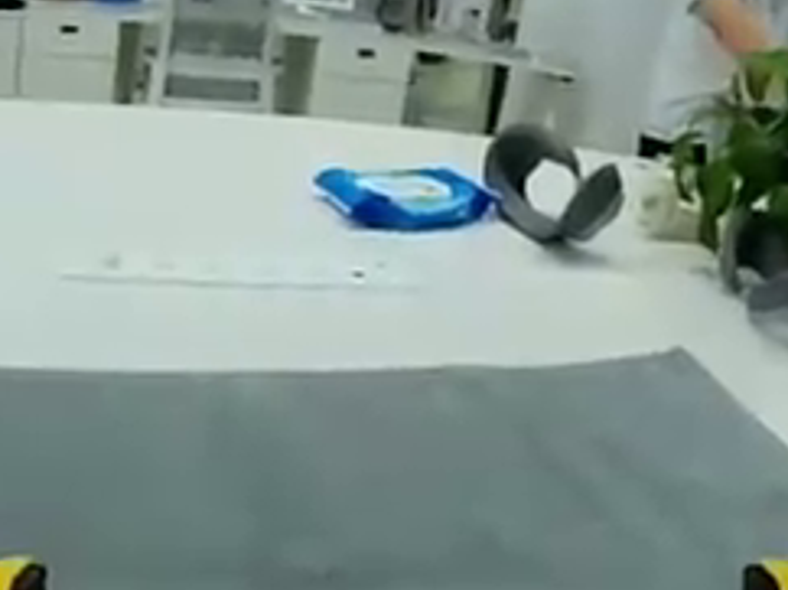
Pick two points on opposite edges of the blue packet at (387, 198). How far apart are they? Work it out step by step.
Real size ≈ 18.0 cm
Opposite edges: (323, 198), (490, 198)
Size in pixels = 490 - 323 = 167 px
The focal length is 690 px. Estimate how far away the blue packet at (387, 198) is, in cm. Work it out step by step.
Distance = focal length × real size / size in pixels = 690 × 18.0 / 167 = 74.4 cm
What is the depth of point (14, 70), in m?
2.30
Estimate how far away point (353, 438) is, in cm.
36.2
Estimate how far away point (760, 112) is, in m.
0.75
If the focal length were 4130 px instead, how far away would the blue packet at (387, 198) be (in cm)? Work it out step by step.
Distance = focal length × real size / size in pixels = 4130 × 18.0 / 167 = 445.1 cm
